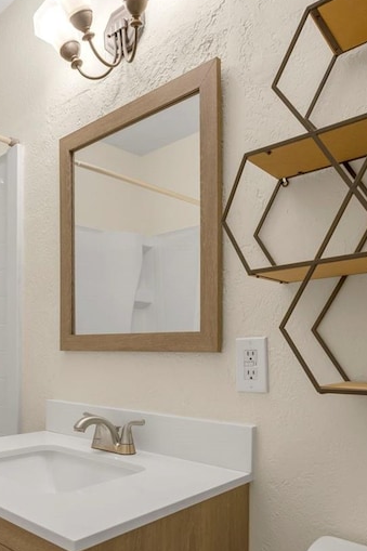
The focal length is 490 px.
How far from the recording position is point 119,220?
4.66 feet

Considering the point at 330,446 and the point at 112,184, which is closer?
the point at 330,446

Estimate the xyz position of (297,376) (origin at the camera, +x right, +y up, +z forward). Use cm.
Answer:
(23, -21, 101)

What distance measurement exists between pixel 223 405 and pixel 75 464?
45 cm

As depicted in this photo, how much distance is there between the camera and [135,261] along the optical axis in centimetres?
136

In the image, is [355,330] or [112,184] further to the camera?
[112,184]

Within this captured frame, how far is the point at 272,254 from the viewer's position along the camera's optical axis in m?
1.08

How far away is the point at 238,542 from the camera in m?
0.98

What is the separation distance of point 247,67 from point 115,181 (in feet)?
1.53

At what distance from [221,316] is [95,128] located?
71 centimetres

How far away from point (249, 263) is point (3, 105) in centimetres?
135

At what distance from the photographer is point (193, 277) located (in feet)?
3.93

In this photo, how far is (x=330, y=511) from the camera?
3.03 ft

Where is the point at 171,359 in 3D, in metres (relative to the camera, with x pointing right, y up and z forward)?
(-0.03, -0.22, 1.23)

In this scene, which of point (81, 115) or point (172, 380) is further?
point (81, 115)

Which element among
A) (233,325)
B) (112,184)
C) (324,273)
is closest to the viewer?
(324,273)

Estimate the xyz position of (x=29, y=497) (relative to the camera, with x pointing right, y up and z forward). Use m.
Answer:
(-0.28, -0.41, 0.82)

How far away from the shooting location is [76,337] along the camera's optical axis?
146 cm

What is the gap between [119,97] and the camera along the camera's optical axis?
4.80ft

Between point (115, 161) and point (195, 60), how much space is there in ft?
1.11

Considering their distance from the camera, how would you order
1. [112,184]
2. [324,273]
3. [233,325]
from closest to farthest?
[324,273] → [233,325] → [112,184]

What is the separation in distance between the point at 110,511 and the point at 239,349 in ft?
1.54

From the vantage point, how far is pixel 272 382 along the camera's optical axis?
3.41 ft
